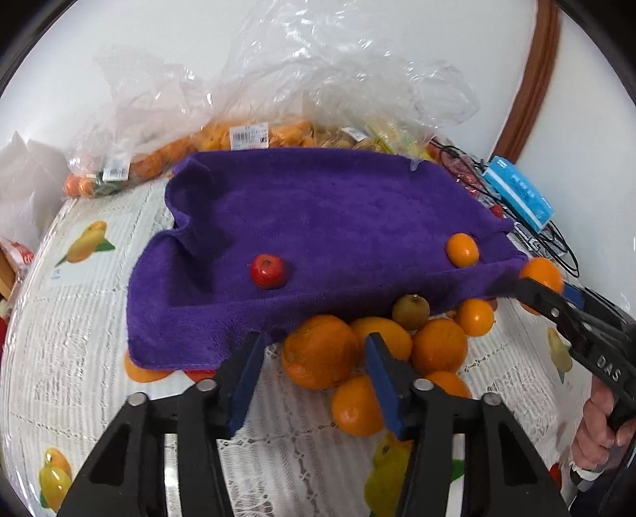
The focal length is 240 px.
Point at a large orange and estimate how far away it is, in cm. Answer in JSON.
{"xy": [320, 350], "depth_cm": 11.6}
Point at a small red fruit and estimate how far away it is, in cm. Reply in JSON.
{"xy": [267, 271], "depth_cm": 15.8}
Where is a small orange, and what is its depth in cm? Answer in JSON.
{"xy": [462, 250], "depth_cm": 20.0}
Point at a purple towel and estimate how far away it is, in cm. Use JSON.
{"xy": [338, 223], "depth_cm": 22.8}
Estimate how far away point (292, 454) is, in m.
0.108
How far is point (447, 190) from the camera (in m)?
0.284
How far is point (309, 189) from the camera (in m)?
0.260
